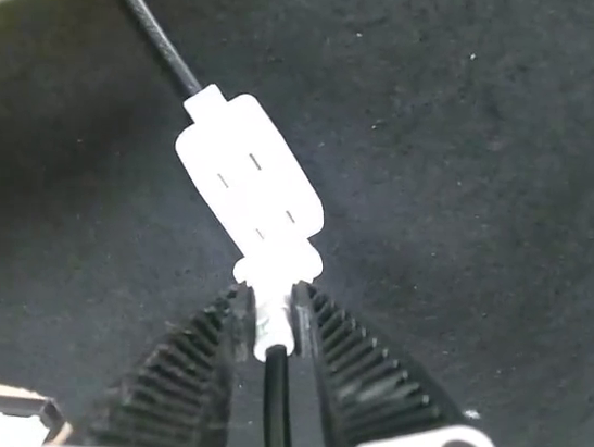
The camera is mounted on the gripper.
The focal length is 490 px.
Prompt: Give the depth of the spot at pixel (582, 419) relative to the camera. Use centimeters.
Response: The depth is 22.5 cm.

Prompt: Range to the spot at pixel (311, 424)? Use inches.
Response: Roughly 8.8 in.

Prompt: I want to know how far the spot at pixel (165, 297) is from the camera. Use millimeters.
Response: It's 193 mm away.

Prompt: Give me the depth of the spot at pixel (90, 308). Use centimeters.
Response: About 19.4 cm from the camera.

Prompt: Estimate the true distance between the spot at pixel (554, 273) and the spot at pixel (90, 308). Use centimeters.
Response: Somewhere around 18.2 cm.

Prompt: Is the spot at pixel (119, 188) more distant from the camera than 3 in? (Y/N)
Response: Y

